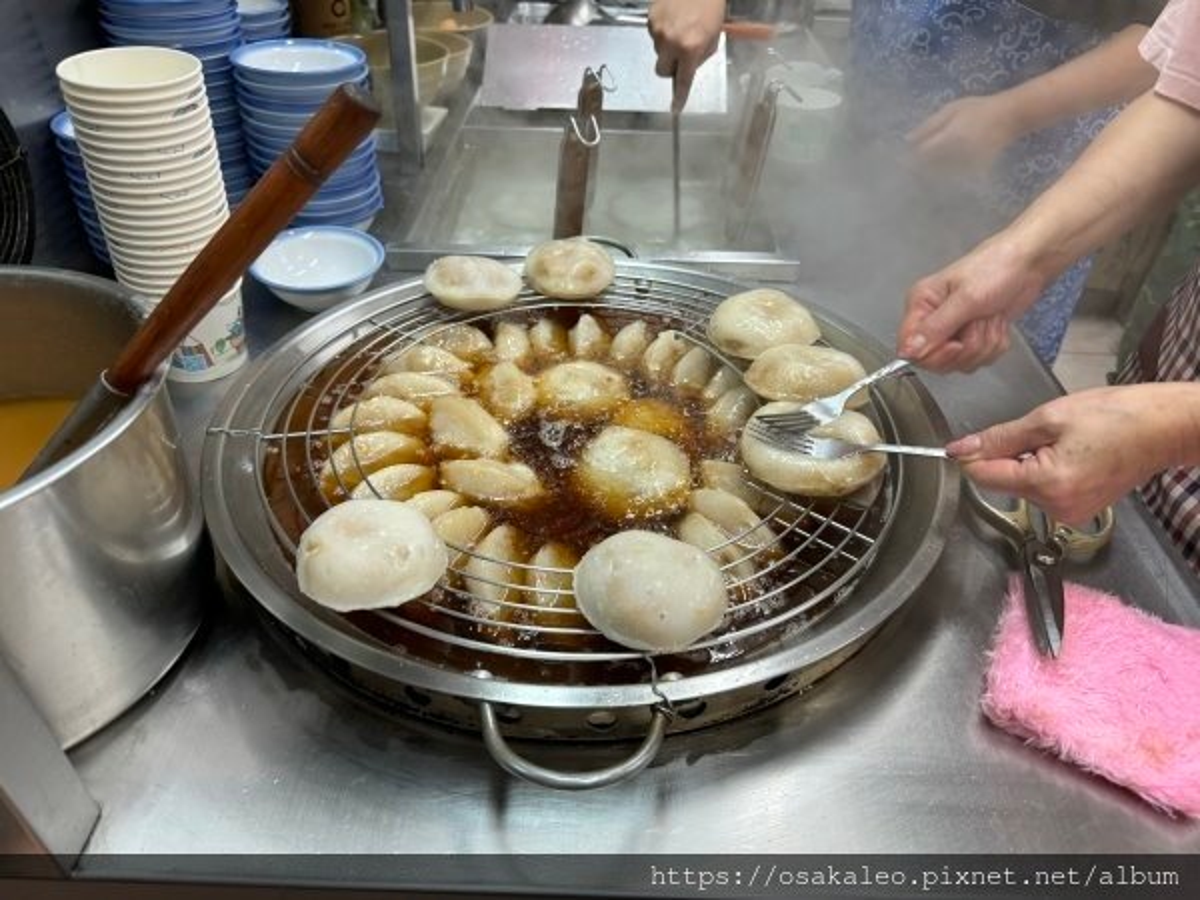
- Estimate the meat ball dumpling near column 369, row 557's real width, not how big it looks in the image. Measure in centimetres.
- 8.5 cm.
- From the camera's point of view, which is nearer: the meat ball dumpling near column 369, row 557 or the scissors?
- The meat ball dumpling.
